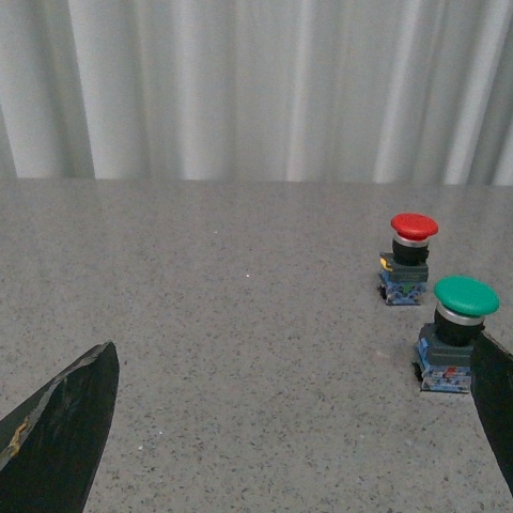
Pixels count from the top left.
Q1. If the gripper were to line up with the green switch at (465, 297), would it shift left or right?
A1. Right.

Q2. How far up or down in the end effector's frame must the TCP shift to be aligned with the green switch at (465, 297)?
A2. The gripper's vertical error to the green switch at (465, 297), expressed in its own frame, is 8.4 cm down.

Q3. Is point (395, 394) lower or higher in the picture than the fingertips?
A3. In the picture, point (395, 394) appears lower than the fingertips.

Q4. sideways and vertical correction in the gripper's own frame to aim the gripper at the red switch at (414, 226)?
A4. The alignment correction needed for the red switch at (414, 226) in the gripper's frame is 12.8 cm right and 8.3 cm down.

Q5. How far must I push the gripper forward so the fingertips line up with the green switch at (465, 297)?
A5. Looks like 13.9 cm.

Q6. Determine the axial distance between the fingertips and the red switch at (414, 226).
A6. I'd say 24.2 cm.

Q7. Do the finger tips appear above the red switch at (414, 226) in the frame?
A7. No.

